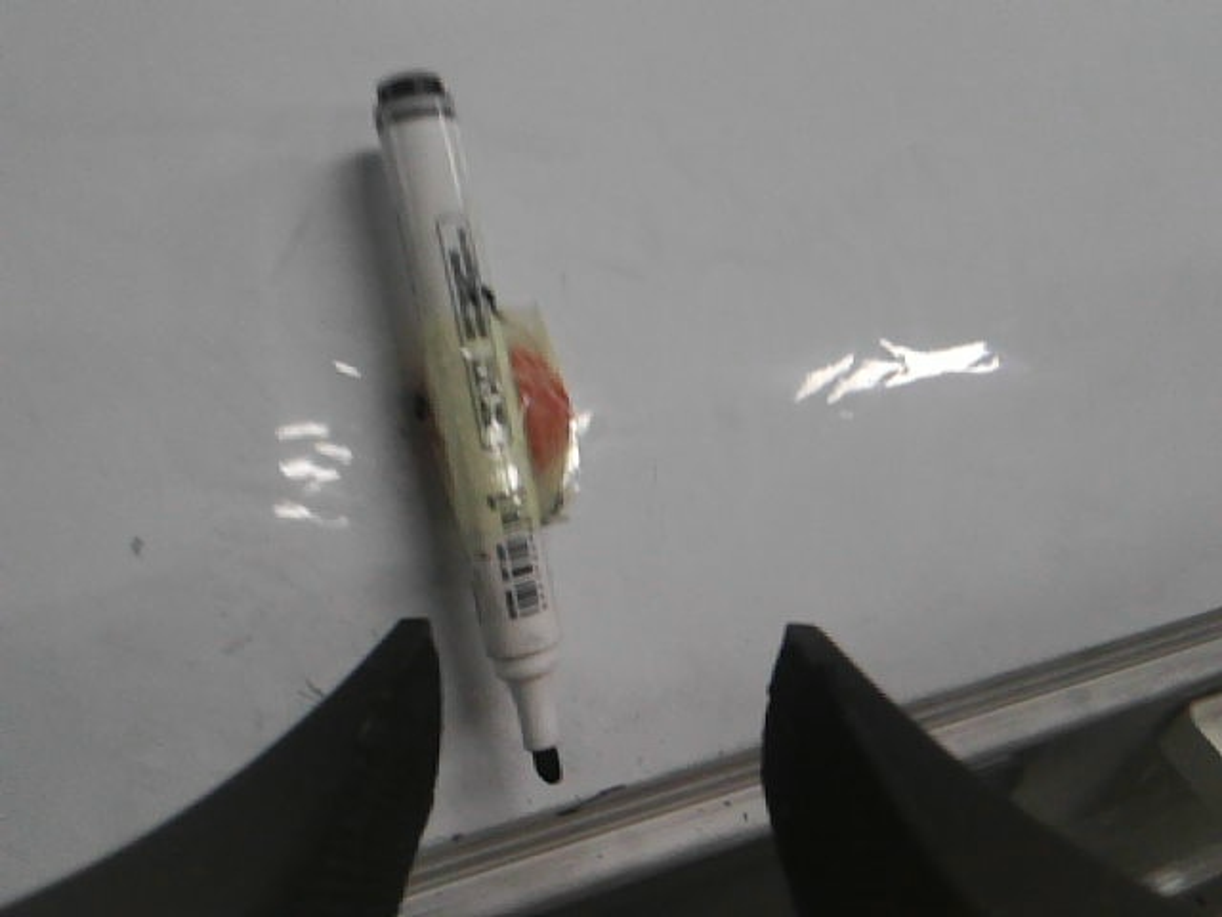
- How much is the width of the pen, in cm?
= 1.6
- What is the real-world size of the pen at its longest, in cm?
= 13.8
- the depth at the pen, in cm?
= 17.5
